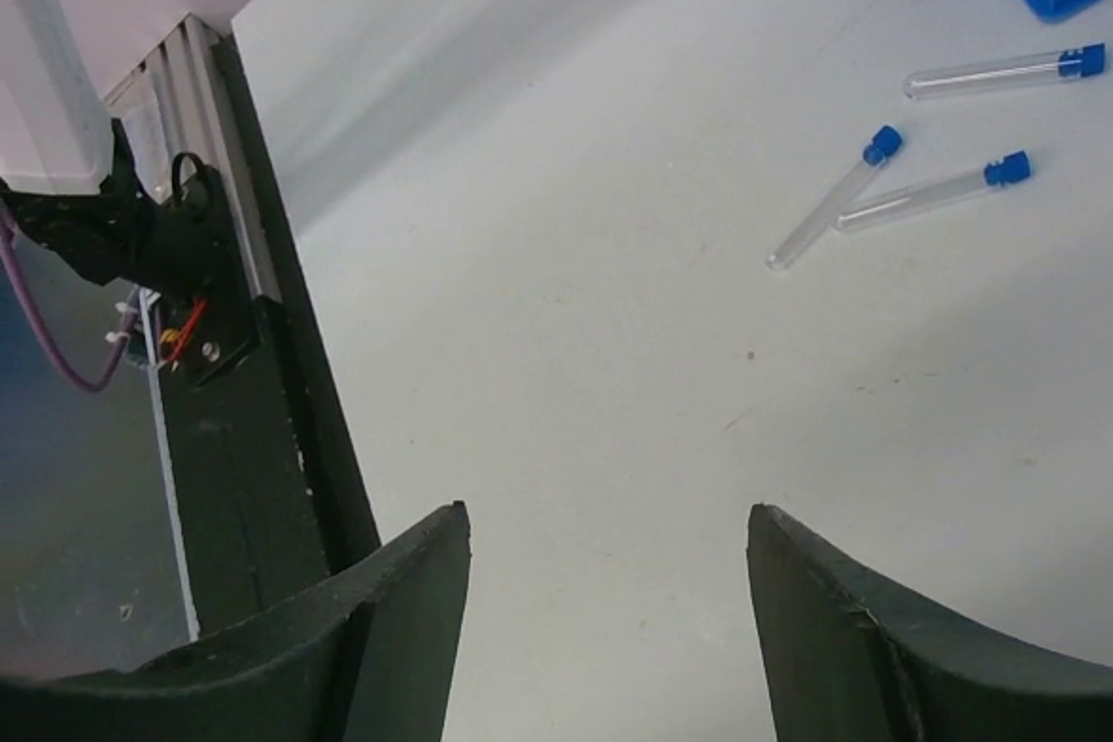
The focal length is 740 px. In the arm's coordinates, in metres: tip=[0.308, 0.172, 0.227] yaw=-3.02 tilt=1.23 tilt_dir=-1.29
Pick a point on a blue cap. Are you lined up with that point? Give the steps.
Blue cap: at (889, 140)
Where the gripper would land if it went straight down: (802, 602)
Offset right in the image ≈ 0.063 m
Offset up in the image ≈ 0.221 m
Image right, in the arm's axes = (cos(yaw), sin(yaw)) = (cos(-3.02), sin(-3.02)) = (-0.993, -0.121)
Image up, in the arm's axes = (-sin(yaw), cos(yaw)) = (0.121, -0.993)
Move = offset right × image right + offset up × image up = 0.063 × (-0.993, -0.121) + 0.221 × (0.121, -0.993) = (-0.036, -0.227) m
Target = tip + move = (0.308, 0.172) + (-0.036, -0.227) = (0.272, -0.055) m
Distance to move = √((-0.036)² + (-0.227)²) = 0.230 m
Lined up (within 0.02 m)? 0.230 ≥ 0.02, so no
